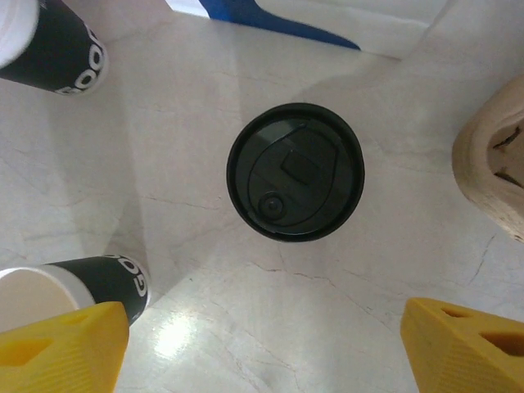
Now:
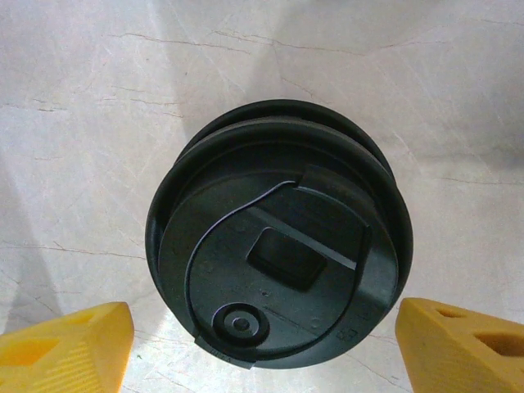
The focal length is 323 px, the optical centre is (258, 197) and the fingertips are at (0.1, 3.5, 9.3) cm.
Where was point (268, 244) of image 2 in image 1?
[291, 160]
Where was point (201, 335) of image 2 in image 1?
[252, 211]
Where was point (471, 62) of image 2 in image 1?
[416, 98]
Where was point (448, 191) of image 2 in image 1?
[404, 175]
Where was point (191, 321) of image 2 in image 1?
[247, 202]
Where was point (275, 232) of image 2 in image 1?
[295, 152]
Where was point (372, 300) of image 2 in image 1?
[339, 192]
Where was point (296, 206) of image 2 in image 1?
[306, 139]
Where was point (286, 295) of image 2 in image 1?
[297, 187]
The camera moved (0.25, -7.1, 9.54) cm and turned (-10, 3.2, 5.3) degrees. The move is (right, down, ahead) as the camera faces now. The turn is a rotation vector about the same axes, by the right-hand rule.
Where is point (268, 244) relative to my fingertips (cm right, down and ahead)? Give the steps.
Same point in image 1: (291, 160)
Lens distortion: small
Corrected for the turn = (291, 160) rotated by (10, -3.2, -5.3) degrees = (267, 99)
Shift in y = 99 - 244 = -145 px
Pixels from centre = 99 - 197 = -98 px
Depth = (focal length × move down - pixels from centre × move ahead) / shift = (323 × (-7.1) - (-98) × 9.54) / (-145) = (-2293.3 - (-934.92)) / (-145) = -1358.38 / (-145) = 9.4 cm
Right of the camera = (x - centre x) × depth / focal length = (268 - 258) × 9.4 / 323 = 0.3 cm
Down from the camera = (y - centre y) × depth / focal length = (244 - 197) × 9.4 / 323 = 1.4 cm
Offset = (right, down, depth) - fingertips = (0.3, 1.4, 9.4) - (0.1, 3.5, 9.3) = (0.2, -2.1, 0.1) cm
Would closing now pinch that exact spot? no
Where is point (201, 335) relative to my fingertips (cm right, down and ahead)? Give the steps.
Same point in image 1: (252, 211)
Lens distortion: small
Corrected for the turn = (252, 211) rotated by (10, -3.2, -5.3) degrees = (232, 156)
Shift in y = 156 - 335 = -179 px
Pixels from centre = 156 - 197 = -41 px
Depth = (focal length × move down - pixels from centre × move ahead) / shift = (323 × (-7.1) - (-41) × 9.54) / (-179) = (-2293.3 - (-391.14)) / (-179) = -1902.16 / (-179) = 10.6 cm
Right of the camera = (x - centre x) × depth / focal length = (201 - 258) × 10.6 / 323 = -1.9 cm
Down from the camera = (y - centre y) × depth / focal length = (335 - 197) × 10.6 / 323 = 4.5 cm
Offset = (right, down, depth) - fingertips = (-1.9, 4.5, 10.6) - (0.1, 3.5, 9.3) = (-2.0, 1.0, 1.3) cm
Would closing now pinch that exact spot? maybe
